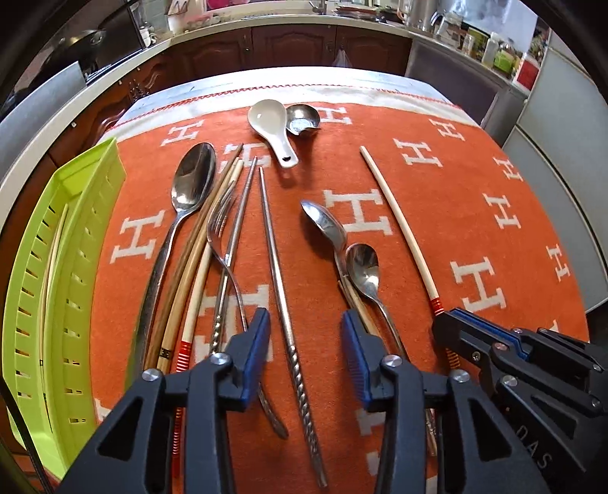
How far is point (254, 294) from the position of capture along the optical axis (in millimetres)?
134

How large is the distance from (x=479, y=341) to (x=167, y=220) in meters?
0.218

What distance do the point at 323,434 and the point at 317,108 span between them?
308mm

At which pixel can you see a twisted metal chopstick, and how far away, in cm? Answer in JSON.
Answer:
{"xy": [281, 289], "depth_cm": 13.4}

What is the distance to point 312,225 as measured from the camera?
15.8 centimetres

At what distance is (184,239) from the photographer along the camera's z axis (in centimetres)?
15.2

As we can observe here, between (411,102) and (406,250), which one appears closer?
(406,250)

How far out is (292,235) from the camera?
15.4 cm

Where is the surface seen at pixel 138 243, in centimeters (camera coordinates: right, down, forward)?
(-12.8, -1.2, 15.0)

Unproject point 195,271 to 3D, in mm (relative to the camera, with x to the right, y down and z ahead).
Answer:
(-68, 8, 138)

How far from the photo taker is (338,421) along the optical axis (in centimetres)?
10.0

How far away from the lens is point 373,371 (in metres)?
0.075

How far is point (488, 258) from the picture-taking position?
14.9cm

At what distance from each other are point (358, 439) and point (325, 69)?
0.532 m

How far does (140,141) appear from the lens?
0.221m

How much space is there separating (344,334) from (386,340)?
0.092ft

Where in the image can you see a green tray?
(76,236)

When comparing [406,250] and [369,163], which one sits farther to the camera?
[369,163]

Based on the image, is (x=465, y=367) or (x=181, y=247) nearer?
(x=465, y=367)
